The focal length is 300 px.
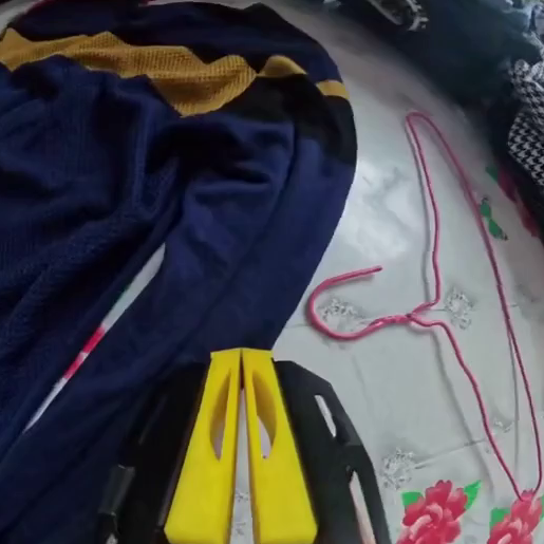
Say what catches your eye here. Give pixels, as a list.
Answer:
- pink wire hanger [449,299]

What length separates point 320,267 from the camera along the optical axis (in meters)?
0.213

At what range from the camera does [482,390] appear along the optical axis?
220 millimetres

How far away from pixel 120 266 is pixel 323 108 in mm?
213

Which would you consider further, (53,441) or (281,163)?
(281,163)

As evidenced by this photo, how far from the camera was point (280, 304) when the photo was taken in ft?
0.629

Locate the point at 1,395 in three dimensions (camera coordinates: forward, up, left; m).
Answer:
(0.128, -0.068, 0.175)

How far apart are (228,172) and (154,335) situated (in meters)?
0.124

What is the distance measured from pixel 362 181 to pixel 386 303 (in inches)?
4.18

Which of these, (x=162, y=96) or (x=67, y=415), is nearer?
(x=67, y=415)

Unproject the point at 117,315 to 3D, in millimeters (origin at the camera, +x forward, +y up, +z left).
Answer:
(169, -23, 96)

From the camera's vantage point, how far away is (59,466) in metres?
0.121

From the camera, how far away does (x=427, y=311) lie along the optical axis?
0.740ft

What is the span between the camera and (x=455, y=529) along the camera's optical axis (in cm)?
17.5

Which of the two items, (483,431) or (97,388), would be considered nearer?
(97,388)

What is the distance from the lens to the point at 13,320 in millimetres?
147

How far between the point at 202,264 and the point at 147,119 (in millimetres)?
123

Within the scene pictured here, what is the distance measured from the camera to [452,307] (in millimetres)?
235
